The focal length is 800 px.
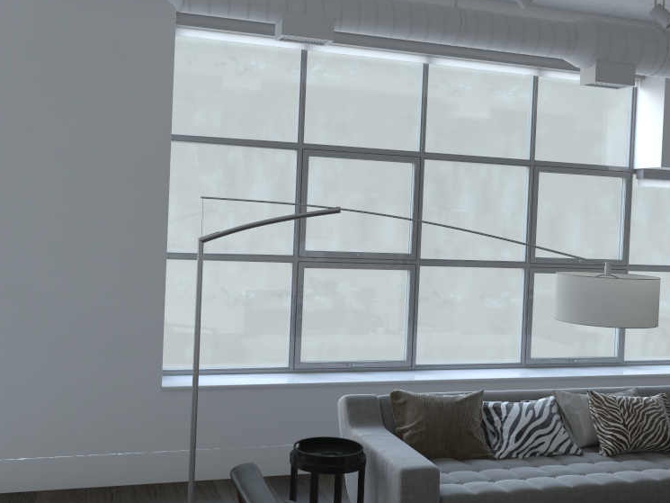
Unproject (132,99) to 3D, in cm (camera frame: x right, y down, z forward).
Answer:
(-121, -91, 479)

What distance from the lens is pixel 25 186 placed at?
463 cm

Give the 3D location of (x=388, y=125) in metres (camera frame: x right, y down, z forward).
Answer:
(1.53, -3.63, 22.88)

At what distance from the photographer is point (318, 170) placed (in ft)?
68.0

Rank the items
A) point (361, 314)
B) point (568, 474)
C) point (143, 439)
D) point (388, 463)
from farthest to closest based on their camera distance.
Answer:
point (361, 314)
point (143, 439)
point (568, 474)
point (388, 463)

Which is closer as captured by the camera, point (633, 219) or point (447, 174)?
point (447, 174)

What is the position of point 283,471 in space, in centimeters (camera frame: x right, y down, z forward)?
(-33, 142, 517)

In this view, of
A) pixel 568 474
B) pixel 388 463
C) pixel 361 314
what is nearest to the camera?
pixel 388 463

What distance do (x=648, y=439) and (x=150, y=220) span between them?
3.16m

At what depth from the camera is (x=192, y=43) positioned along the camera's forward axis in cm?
1873

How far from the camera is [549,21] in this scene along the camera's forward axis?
4.85m

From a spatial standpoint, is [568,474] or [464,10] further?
[464,10]

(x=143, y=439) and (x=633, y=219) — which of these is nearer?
(x=143, y=439)

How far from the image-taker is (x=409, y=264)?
573cm

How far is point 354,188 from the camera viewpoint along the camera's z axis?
21.9 metres

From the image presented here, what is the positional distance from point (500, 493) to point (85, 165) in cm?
295

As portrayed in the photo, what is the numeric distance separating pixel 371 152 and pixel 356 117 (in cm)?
1697

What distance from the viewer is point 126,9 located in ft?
15.6

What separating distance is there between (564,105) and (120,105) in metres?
23.2

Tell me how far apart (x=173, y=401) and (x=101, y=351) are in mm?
538

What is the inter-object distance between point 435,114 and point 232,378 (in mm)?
19244

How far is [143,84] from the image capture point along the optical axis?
4.80 m

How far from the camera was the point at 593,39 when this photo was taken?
4.87 metres
